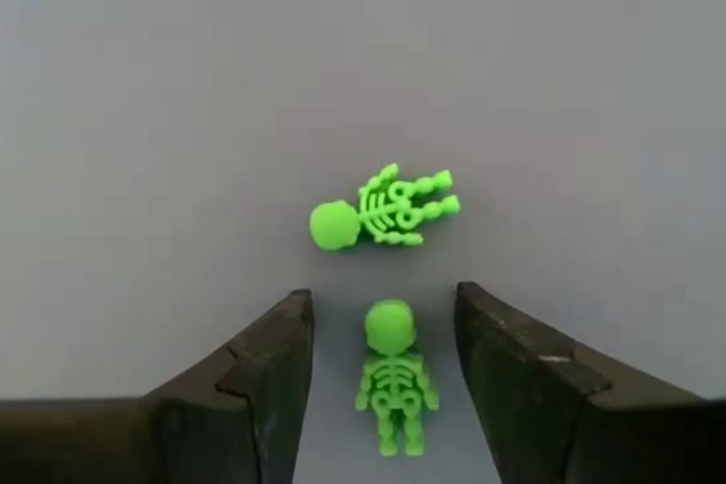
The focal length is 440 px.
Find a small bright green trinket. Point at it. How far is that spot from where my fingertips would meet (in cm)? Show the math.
Where the fingertips would meet: at (381, 313), depth ≈ 10.9 cm
Small bright green trinket: at (397, 389), depth ≈ 10.5 cm
Ahead = object depth - fingertip depth = 10.5 - 10.9 = -0.4 cm
Right of the fingertips ≈ 0.3 cm
Down from the fingertips ≈ 1.8 cm
Total distance = √(ahead² + right² + down²) = √((-0.4)² + 0.3² + 1.8²) = 1.9 cm
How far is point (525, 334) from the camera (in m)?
0.078
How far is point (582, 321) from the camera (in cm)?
10.6
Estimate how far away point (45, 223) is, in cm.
11.8
